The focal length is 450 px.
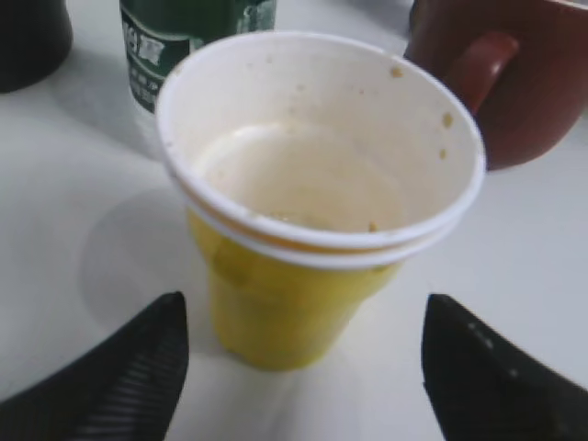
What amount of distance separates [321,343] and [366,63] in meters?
0.081

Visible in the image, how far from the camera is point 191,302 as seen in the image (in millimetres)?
154

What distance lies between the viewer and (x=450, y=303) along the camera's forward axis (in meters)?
0.102

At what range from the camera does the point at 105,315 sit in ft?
0.483

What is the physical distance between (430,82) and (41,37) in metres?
0.193

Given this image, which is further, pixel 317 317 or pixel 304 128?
pixel 304 128

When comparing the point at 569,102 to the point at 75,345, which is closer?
the point at 75,345

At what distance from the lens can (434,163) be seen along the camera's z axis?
0.111 m

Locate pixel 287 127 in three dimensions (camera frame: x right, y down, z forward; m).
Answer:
(-0.002, -0.023, 0.134)

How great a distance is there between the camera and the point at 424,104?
0.377 ft

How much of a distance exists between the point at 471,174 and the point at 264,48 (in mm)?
61

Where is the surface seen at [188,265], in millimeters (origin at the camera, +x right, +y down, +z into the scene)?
(-38, 22, 164)

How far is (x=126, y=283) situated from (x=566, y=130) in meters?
0.209

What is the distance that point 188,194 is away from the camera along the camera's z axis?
88mm

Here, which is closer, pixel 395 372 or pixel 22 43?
pixel 395 372

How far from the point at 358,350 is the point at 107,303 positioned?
8.5 centimetres

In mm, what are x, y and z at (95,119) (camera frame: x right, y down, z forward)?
(-92, -40, 211)

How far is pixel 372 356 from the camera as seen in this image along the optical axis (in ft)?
0.491

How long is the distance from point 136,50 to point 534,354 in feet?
0.582

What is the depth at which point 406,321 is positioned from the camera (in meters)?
0.160

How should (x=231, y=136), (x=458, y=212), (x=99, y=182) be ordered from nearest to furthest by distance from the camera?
(x=458, y=212) < (x=231, y=136) < (x=99, y=182)

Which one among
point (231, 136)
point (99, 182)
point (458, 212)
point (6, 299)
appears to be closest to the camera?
point (458, 212)

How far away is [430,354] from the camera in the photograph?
105 millimetres
